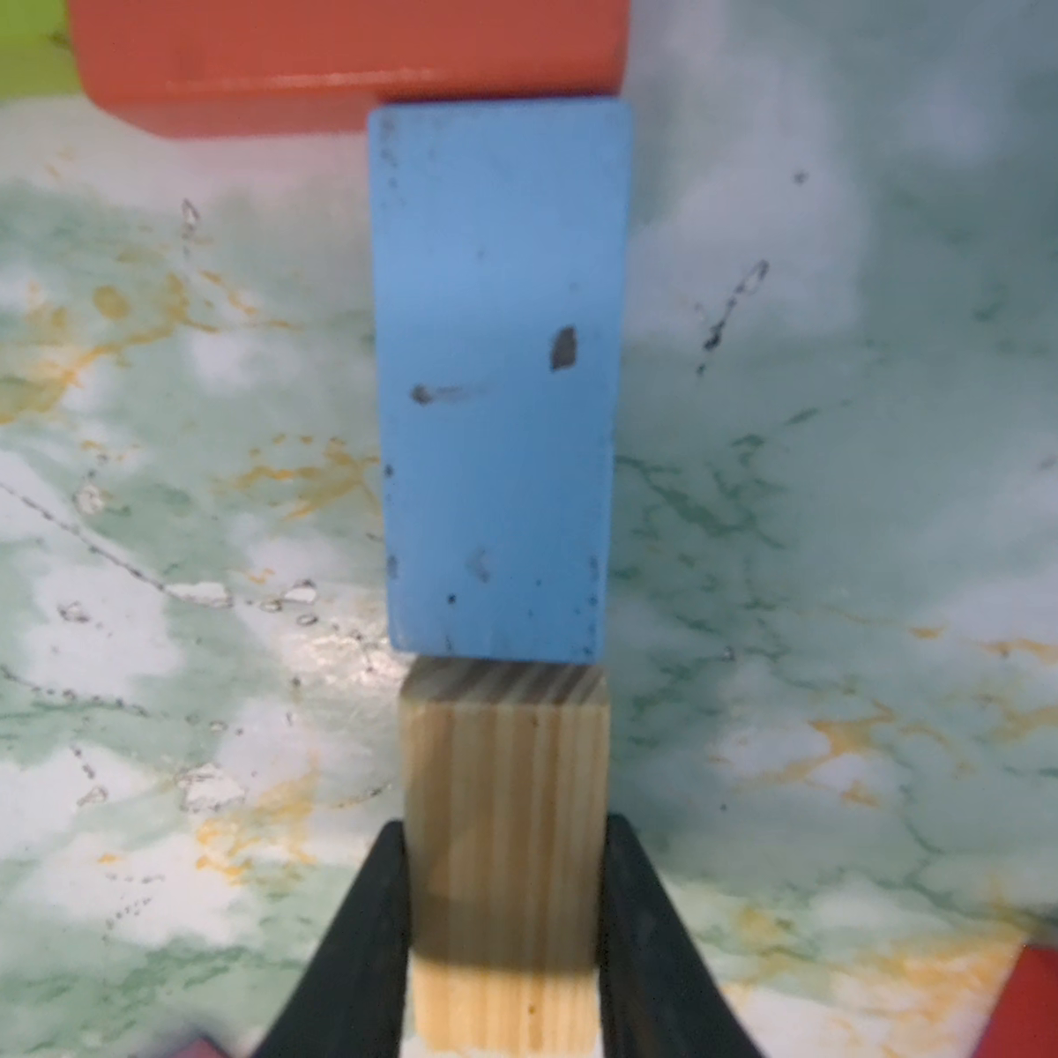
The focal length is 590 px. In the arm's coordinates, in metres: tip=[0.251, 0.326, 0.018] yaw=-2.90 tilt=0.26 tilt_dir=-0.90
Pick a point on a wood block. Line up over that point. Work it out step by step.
Wood block: pixel (503, 770)
Where the gripper would land: (484, 854)
Gap right in the image: about 0.004 m
Gap up in the image: about 0.022 m
Image right, in the arm's axes = (cos(yaw), sin(yaw)) = (cos(-2.90), sin(-2.90)) = (-0.971, -0.239)
Image up, in the arm's axes = (-sin(yaw), cos(yaw)) = (0.239, -0.971)
Move = gap right * image right + gap up * image up = 0.004 * (-0.971, -0.239) + 0.022 * (0.239, -0.971) = (0.001, -0.022) m
New position = tip + move = (0.251, 0.326) + (0.001, -0.022) = (0.252, 0.304) m
Distance to move = sqrt(0.001^2 + (-0.022)^2) = 0.022 m
Lined up to begin with (within 0.02 m)? 0.022 >= 0.02, so no
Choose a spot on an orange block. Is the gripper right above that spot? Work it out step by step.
Orange block: pixel (334, 55)
Where the gripper would land: (484, 854)
Gap right in the image: about -0.015 m
Gap up in the image: about 0.102 m
Image right, in the arm's axes = (cos(yaw), sin(yaw)) = (cos(-2.90), sin(-2.90)) = (-0.971, -0.239)
Image up, in the arm's axes = (-sin(yaw), cos(yaw)) = (0.239, -0.971)
Move = gap right * image right + gap up * image up = -0.015 * (-0.971, -0.239) + 0.102 * (0.239, -0.971) = (0.039, -0.095) m
New position = tip + move = (0.251, 0.326) + (0.039, -0.095) = (0.290, 0.231) m
Distance to move = sqrt(0.039^2 + (-0.095)^2) = 0.103 m
Lined up (within 0.02 m)? 0.103 >= 0.02, so no
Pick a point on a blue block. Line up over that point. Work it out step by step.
Blue block: pixel (499, 367)
Where the gripper would land: (484, 854)
Gap right in the image: about 0.003 m
Gap up in the image: about 0.071 m
Image right, in the arm's axes = (cos(yaw), sin(yaw)) = (cos(-2.90), sin(-2.90)) = (-0.971, -0.239)
Image up, in the arm's axes = (-sin(yaw), cos(yaw)) = (0.239, -0.971)
Move = gap right * image right + gap up * image up = 0.003 * (-0.971, -0.239) + 0.071 * (0.239, -0.971) = (0.014, -0.070) m
New position = tip + move = (0.251, 0.326) + (0.014, -0.070) = (0.265, 0.256) m
Distance to move = sqrt(0.014^2 + (-0.070)^2) = 0.071 m
Lined up to begin with (within 0.02 m)? 0.071 >= 0.02, so no
